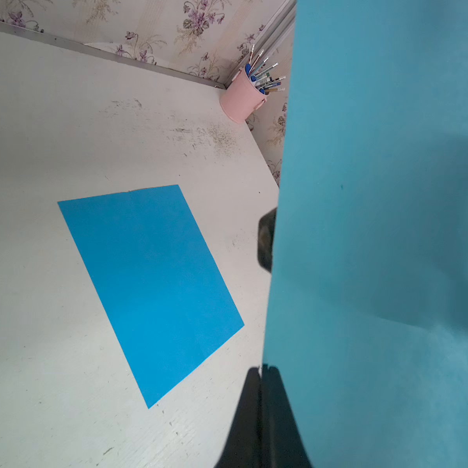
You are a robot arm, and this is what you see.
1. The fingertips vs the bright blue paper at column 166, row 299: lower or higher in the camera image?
lower
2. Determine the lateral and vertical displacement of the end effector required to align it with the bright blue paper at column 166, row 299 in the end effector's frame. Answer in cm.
left 16.1, down 20.0
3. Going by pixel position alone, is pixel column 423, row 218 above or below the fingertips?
above
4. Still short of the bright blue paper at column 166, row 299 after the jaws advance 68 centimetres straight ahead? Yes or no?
no
